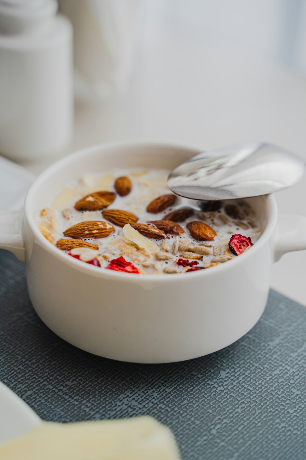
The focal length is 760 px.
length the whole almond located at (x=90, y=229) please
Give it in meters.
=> Around 0.024 m long.
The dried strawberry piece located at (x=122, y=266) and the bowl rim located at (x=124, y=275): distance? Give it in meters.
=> Straight line: 0.023 m.
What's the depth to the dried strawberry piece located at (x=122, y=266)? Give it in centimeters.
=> 33.3 cm or so.
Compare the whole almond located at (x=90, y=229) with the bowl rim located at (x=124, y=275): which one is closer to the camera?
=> The bowl rim is closest.
